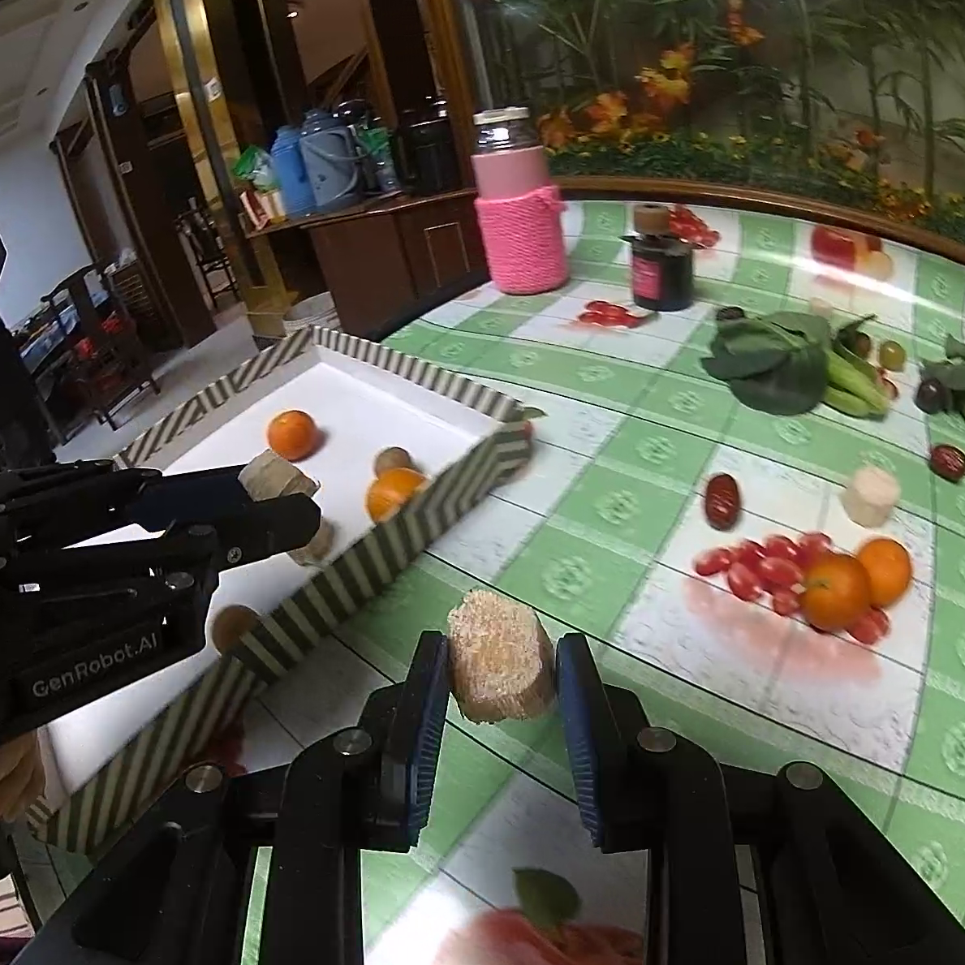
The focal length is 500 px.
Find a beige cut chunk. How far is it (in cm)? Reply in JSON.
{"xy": [501, 653], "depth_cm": 11.2}
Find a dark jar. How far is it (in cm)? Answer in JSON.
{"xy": [659, 257], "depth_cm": 35.3}
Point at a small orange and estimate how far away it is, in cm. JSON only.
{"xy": [294, 433], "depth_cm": 28.2}
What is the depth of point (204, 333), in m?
3.083
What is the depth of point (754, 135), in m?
0.795
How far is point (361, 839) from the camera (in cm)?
6.4
